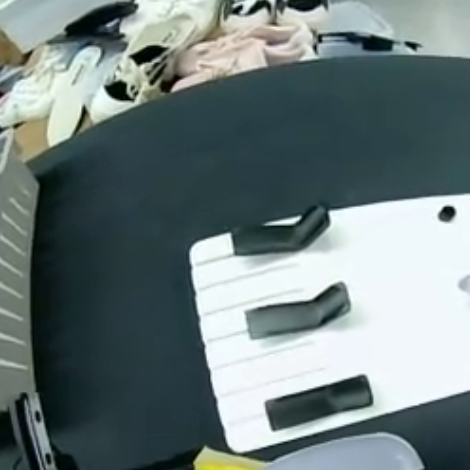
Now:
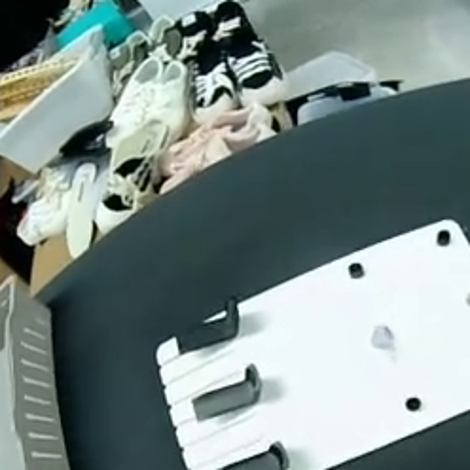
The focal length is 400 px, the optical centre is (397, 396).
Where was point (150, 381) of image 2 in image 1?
[175, 284]
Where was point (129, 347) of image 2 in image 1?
[146, 241]
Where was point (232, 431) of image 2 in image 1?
[285, 356]
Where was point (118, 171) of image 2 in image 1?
[134, 56]
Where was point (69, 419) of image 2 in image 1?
[41, 322]
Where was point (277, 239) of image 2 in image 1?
[359, 158]
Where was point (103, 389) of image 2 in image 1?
[101, 285]
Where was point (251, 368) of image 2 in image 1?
[337, 286]
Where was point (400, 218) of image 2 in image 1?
out of view
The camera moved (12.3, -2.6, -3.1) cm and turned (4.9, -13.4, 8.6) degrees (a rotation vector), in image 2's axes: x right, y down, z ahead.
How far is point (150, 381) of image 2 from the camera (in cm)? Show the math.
Same point in image 1: (175, 284)
Lens distortion: too large to triangulate
Depth by eye ≈ 33.0 cm
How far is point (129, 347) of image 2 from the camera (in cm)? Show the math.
Same point in image 1: (146, 241)
Lens distortion: too large to triangulate
Depth by eye ≈ 33.5 cm
